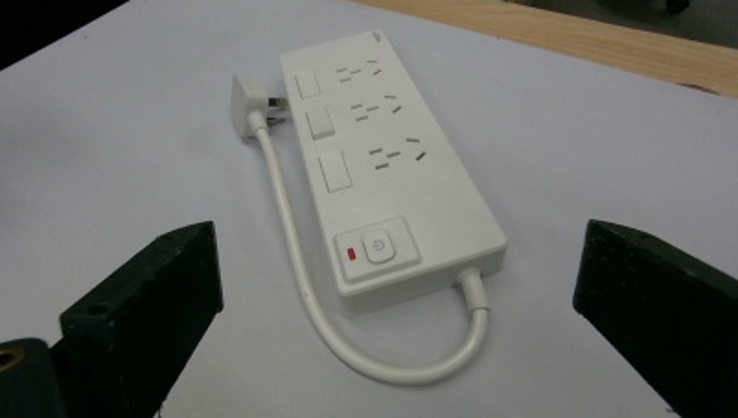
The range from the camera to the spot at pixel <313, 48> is 31.2cm.
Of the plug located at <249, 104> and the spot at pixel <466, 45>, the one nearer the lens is the plug located at <249, 104>.
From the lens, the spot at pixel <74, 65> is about 38.4cm away.
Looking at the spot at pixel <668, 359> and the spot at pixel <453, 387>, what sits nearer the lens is the spot at pixel <668, 359>.
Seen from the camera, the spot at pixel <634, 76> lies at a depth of 29.2cm.
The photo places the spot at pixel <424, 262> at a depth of 19.0cm.
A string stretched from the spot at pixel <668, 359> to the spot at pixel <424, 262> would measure 12.1cm.
